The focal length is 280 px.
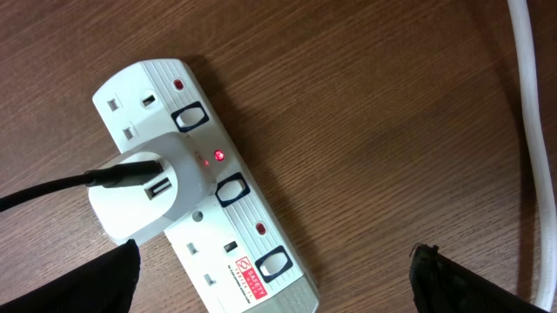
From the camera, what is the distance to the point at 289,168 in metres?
0.196

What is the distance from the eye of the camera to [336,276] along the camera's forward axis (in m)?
0.193

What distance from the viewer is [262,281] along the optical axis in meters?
0.175

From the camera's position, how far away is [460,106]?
0.604 feet

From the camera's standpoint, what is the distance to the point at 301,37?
0.195m

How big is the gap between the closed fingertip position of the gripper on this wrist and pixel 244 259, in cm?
8.8

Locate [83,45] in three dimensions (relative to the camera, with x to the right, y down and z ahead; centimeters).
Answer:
(-14.7, -8.4, 21.4)

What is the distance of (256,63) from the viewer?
0.653 feet

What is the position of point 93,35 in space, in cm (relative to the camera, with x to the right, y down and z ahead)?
(-13.9, -9.2, 21.3)

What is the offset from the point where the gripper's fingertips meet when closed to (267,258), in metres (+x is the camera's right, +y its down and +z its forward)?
(-0.005, 0.029, 0.081)

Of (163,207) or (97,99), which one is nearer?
(163,207)

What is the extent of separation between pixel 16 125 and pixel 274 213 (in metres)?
0.214

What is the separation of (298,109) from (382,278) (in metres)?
0.129

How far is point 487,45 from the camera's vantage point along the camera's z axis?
182 millimetres

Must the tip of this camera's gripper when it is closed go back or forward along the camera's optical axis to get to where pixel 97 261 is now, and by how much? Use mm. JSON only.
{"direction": "back", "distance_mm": 18}

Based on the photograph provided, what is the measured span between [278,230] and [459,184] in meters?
0.123

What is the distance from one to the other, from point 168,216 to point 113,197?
0.033 metres

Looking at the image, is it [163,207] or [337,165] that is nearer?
[163,207]

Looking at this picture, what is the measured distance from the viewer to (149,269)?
0.686ft

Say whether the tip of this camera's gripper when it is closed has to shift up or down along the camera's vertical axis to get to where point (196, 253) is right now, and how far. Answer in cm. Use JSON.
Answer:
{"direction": "down", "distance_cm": 2.7}

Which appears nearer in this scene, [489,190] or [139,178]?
[139,178]

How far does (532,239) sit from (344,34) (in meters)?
0.181

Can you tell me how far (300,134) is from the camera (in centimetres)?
19.6

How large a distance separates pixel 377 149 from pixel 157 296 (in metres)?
0.192

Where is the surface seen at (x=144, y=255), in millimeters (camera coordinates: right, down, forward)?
(-98, 74, 209)
